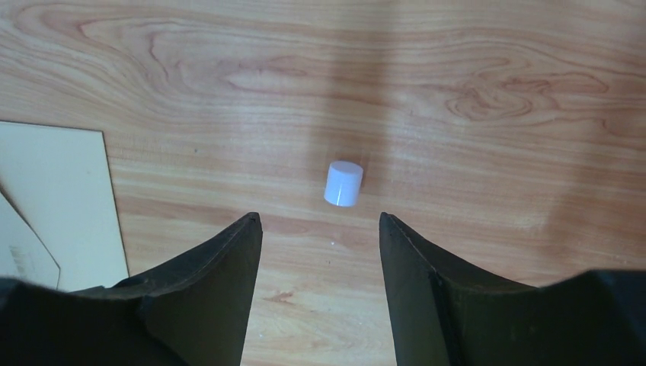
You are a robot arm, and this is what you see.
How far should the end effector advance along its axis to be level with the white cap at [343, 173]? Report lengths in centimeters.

4.0 cm

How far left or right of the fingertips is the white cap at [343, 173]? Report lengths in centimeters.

1.9 cm right

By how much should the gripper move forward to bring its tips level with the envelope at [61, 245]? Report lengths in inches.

1.4 in

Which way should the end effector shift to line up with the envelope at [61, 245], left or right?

left

